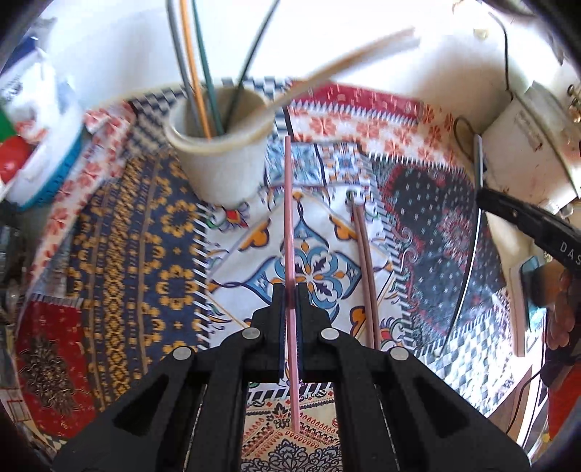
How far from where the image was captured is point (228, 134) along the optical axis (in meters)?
0.191

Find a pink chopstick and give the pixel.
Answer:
(288, 217)

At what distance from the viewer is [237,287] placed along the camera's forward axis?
19.2 centimetres

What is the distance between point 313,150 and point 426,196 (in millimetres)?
173

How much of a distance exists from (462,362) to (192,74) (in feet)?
1.432

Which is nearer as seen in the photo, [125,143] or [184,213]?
[184,213]

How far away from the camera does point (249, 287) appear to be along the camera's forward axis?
0.194m

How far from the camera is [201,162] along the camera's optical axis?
152mm

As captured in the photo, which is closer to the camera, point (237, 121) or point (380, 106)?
point (237, 121)

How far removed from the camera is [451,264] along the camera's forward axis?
0.781 ft

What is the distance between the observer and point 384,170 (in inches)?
10.91

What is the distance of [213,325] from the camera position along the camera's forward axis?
17.7 cm

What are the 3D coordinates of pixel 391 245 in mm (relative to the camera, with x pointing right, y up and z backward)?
(113, -14, -234)

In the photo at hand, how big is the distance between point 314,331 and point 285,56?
1.051 feet

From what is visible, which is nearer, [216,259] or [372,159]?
[216,259]

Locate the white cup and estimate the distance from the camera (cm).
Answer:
(221,159), 15.3 cm

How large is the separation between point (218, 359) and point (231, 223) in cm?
16.7

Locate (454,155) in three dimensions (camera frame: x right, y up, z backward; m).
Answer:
(0.329, 0.156, -0.338)

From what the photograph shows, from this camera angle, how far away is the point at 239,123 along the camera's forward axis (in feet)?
0.627
